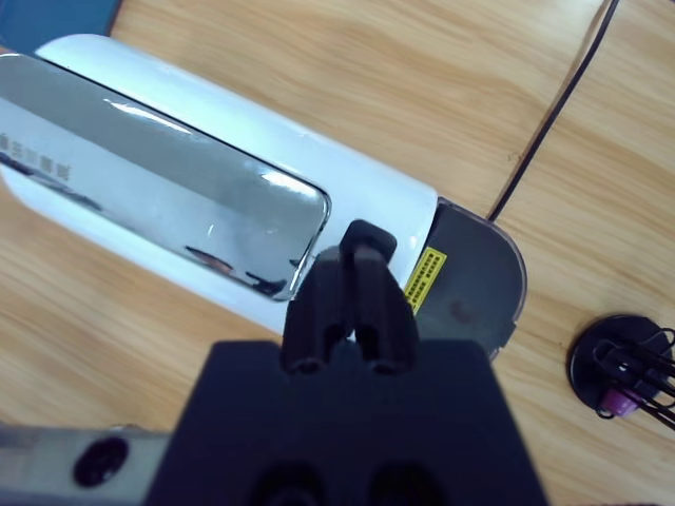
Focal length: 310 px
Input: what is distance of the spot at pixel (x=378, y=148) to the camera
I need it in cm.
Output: 33.2 cm
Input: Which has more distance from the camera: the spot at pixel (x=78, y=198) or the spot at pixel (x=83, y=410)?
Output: the spot at pixel (x=83, y=410)
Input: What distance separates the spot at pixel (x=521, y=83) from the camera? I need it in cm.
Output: 31.3 cm
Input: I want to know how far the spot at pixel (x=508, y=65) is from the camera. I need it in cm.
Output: 31.3 cm
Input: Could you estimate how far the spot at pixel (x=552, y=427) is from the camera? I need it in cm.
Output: 34.9 cm
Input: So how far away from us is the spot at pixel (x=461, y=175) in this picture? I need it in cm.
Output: 32.7 cm
